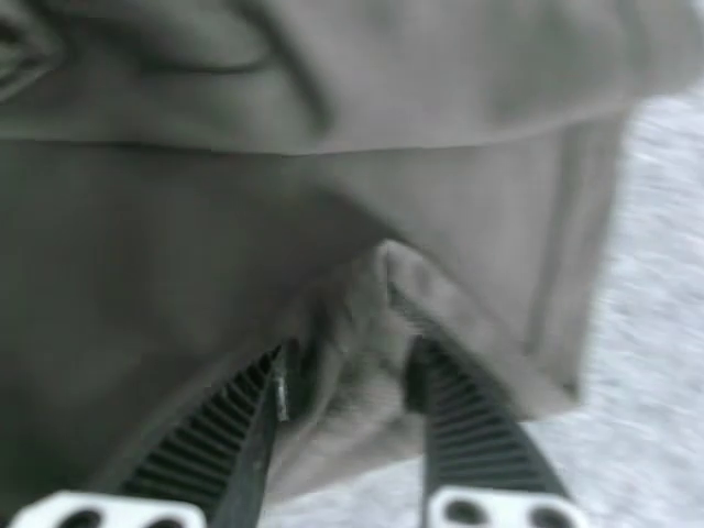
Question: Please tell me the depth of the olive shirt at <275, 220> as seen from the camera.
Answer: Approximately 14.8 cm.

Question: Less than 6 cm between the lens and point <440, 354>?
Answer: No.

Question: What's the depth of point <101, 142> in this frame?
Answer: Approximately 14.4 cm.

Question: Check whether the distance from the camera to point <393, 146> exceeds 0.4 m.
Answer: No.

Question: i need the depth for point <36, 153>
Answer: Approximately 14.8 cm.

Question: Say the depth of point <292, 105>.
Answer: Approximately 15.0 cm.

